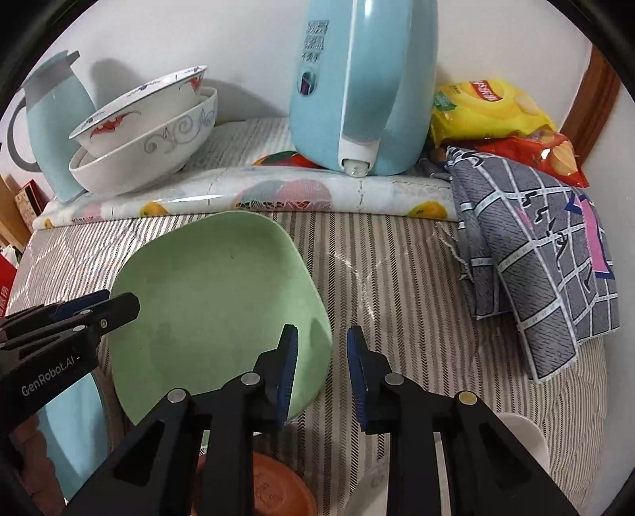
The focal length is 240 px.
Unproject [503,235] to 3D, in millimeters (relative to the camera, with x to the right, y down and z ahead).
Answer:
(120, -23, 129)

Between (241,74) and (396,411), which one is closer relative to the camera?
(396,411)

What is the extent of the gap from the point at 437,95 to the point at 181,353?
0.35m

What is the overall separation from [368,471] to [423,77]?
0.946 ft

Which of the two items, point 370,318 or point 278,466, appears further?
point 370,318

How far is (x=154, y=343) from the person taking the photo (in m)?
0.13

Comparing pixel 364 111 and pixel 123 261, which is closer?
pixel 364 111

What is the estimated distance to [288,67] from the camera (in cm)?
23.4

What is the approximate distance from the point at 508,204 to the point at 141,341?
0.888 ft

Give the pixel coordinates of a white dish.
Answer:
(524, 437)

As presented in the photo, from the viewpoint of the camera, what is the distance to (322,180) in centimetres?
18.0

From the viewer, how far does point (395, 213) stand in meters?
0.19

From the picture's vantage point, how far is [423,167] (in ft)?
0.74

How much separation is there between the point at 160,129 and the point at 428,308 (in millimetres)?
255

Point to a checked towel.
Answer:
[536, 254]

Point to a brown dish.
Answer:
[278,488]

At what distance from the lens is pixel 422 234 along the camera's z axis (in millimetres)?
196

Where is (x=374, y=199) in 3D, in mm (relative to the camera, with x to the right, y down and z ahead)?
(40, -55, 181)

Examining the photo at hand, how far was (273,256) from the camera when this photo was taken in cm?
15.9

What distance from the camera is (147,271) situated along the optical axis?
5.72 inches
